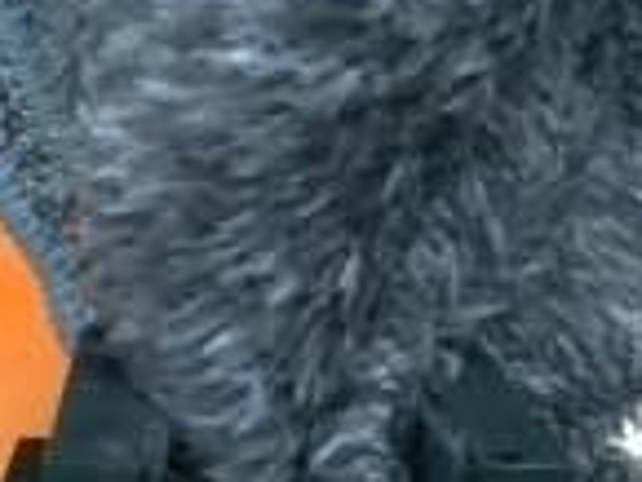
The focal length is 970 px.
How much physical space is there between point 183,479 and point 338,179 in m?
0.028

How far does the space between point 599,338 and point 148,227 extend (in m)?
0.049

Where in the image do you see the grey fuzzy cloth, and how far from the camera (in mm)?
(444, 81), 80 mm

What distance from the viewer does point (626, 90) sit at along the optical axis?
0.100 meters

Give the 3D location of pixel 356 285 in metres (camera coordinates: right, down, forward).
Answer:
(0.003, 0.004, 0.083)

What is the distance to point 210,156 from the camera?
0.075m

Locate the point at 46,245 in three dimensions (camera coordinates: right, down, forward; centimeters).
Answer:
(-2.5, 0.0, 8.5)

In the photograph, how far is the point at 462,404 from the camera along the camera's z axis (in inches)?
3.29

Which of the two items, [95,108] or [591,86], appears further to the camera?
[591,86]

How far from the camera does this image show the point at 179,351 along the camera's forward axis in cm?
7.9

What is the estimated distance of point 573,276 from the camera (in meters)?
0.101

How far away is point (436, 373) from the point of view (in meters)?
0.088

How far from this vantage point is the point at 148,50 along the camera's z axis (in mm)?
75

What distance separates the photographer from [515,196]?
0.095 meters

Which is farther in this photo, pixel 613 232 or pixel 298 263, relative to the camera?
pixel 613 232

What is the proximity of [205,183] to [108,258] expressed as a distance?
11mm
